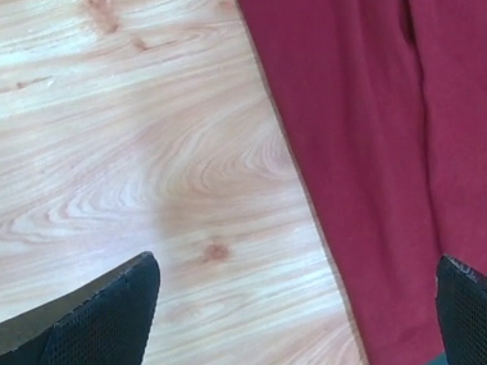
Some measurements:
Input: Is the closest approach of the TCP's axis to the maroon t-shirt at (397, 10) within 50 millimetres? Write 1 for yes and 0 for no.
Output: 0
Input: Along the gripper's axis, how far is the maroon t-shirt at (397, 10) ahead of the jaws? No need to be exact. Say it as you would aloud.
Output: two hundred forty-one millimetres
